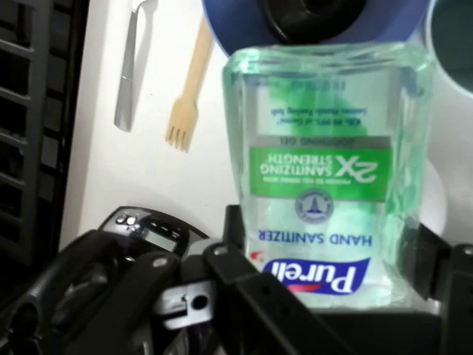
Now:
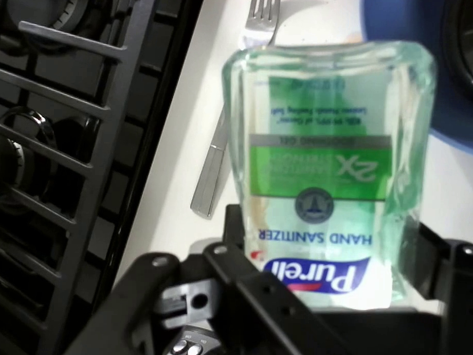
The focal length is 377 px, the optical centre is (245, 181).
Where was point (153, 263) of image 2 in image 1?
on the gripper
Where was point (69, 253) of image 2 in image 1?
[27, 166]
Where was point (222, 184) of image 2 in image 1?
[136, 104]
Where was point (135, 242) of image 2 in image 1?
[77, 153]
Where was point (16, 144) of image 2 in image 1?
out of view
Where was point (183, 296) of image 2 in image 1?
moved
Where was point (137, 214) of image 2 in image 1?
[74, 131]
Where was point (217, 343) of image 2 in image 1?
[148, 214]
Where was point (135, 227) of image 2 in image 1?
[75, 140]
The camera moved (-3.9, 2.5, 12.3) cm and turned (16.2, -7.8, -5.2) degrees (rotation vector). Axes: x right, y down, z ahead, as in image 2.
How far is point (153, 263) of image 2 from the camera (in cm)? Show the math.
In image 1: it moves with the camera, so can't triangulate
Depth ≈ 11.2 cm
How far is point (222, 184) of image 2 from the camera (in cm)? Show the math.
In image 1: (136, 104)
Lens distortion: small
Corrected for the turn = (136, 104) rotated by (-16.2, 7.8, 5.2) degrees = (194, 206)
Disparity in x = 194 − 222 = -28 px
Pixels from centre = 194 − 245 = -51 px
Depth = (focal length × move right − pixels from centre × move ahead) ÷ disparity = (377 × (-3.9) − (-51) × 12.3) ÷ (-28) = (-1470.3 − (-627.3)) ÷ (-28) = -843 ÷ (-28) = 30.1 cm
